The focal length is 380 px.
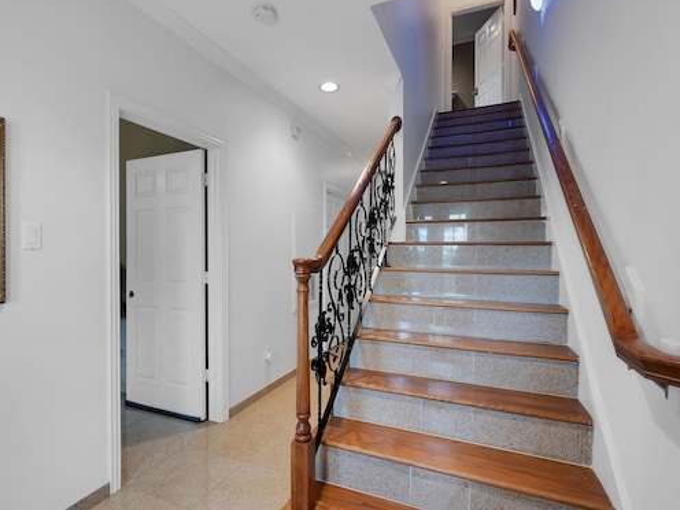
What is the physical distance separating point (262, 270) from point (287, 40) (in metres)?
1.71

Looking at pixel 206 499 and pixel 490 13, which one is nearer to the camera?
pixel 206 499

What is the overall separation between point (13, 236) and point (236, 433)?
5.90 ft

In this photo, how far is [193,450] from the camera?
2321 mm

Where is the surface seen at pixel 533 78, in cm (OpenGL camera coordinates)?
(143, 131, -289)

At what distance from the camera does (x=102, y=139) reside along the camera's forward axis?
179cm

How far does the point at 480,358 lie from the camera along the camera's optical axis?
1889 mm

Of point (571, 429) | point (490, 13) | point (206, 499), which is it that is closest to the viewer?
point (571, 429)

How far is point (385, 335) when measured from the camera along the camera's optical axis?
2131 millimetres

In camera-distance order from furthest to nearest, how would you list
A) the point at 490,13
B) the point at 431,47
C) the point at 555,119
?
the point at 490,13
the point at 431,47
the point at 555,119

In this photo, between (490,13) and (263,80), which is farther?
(490,13)

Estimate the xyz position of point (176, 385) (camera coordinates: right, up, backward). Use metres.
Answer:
(-1.23, -0.98, -2.75)

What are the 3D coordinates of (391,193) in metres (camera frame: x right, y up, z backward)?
(0.42, 0.51, -3.14)

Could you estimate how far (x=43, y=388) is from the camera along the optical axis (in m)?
1.56

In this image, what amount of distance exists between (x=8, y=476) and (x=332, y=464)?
132 centimetres

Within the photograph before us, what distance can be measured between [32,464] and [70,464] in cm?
18

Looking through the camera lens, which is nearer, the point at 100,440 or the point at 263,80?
the point at 100,440

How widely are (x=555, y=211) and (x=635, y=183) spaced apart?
1.24m

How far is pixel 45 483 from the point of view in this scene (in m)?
1.57

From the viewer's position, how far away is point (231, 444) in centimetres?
239

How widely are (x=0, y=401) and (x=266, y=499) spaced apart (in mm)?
1261

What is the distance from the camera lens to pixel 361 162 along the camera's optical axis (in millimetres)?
5368

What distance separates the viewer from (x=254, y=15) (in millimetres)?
2149
